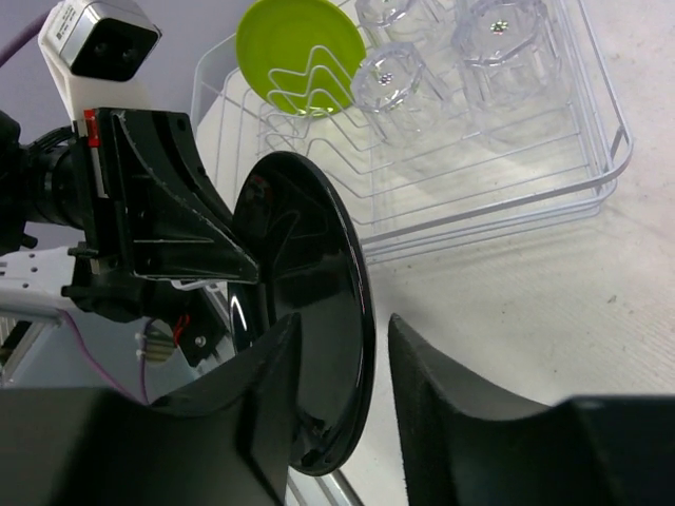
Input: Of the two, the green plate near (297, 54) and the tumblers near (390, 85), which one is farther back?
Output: The green plate.
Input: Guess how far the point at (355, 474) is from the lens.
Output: 376 millimetres.
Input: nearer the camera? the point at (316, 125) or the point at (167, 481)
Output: The point at (167, 481).
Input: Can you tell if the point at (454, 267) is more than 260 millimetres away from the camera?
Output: Yes.
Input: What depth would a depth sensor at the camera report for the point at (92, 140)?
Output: 227 millimetres.
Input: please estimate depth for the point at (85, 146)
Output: 228 millimetres.
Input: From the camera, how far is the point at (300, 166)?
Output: 179 millimetres.
